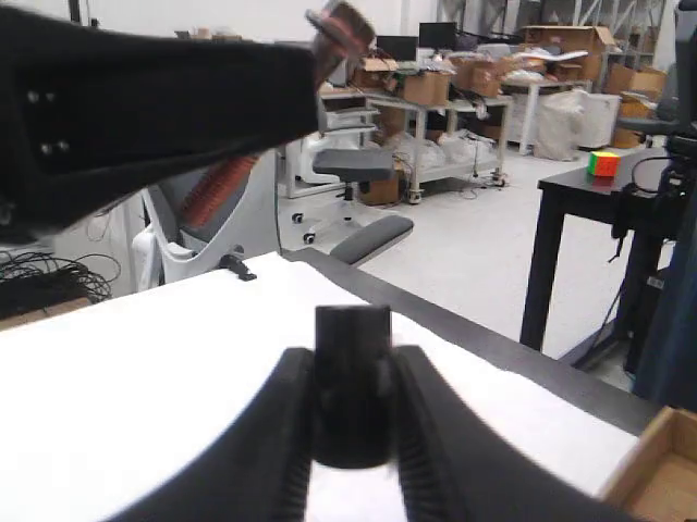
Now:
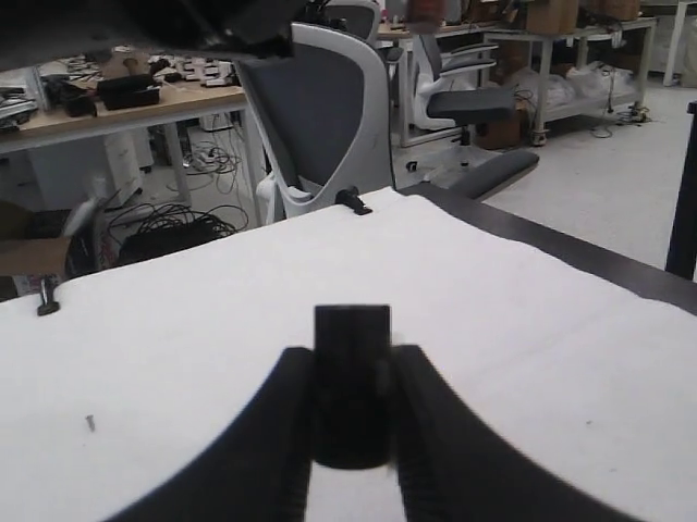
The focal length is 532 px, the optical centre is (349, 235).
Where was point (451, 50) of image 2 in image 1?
[336, 110]
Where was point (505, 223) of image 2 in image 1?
[381, 292]
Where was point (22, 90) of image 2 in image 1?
out of view
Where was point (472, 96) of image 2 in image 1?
[355, 155]
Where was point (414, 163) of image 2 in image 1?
[300, 215]
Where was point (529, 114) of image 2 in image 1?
[406, 175]
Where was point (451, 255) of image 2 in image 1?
hidden
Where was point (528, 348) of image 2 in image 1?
hidden
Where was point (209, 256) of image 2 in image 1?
[76, 326]
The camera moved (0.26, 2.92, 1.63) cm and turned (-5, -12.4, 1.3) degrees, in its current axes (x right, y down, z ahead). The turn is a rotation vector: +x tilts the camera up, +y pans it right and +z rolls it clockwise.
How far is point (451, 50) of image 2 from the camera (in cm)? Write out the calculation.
Same point in image 1: (336, 110)
Lens distortion: small
Corrected for the turn = (336, 110) rotated by (5, 12.4, -1.3) degrees = (450, 56)
Disparity in y = 56 - 50 = 6 px, too small to triangulate
Depth ≈ 331.0 cm
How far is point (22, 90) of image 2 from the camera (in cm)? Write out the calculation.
Same point in image 1: out of view, so can't triangulate
Depth ≈ 204.6 cm
